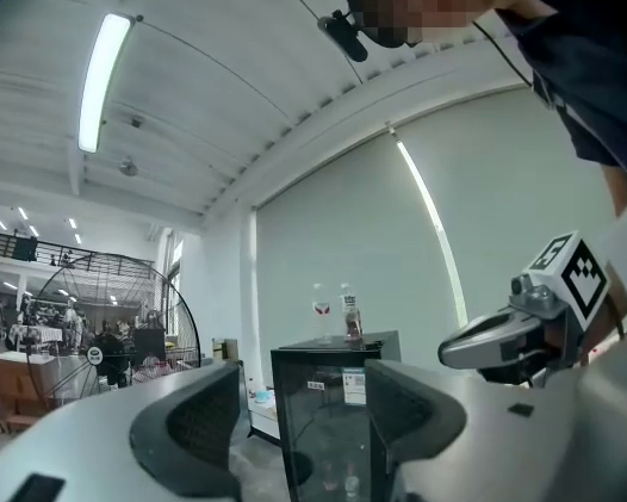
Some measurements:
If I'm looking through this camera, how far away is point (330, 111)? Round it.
~1.5 m
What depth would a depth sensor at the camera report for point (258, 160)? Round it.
~2.0 m
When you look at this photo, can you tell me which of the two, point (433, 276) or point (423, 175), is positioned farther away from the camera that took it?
point (423, 175)
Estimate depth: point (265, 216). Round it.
~2.1 m
